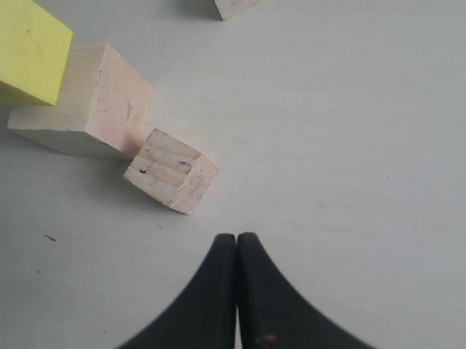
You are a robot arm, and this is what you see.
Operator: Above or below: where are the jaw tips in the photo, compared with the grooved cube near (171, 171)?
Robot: below
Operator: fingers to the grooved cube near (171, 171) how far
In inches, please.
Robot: approx. 6.9 in
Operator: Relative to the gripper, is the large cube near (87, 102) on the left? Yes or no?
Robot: yes
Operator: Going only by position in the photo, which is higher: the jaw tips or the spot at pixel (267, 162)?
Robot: the spot at pixel (267, 162)
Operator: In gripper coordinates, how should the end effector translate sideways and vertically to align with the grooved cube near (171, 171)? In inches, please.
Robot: left by 1.9 in, then down by 1.3 in
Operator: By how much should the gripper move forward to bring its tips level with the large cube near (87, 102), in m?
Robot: approx. 0.185 m
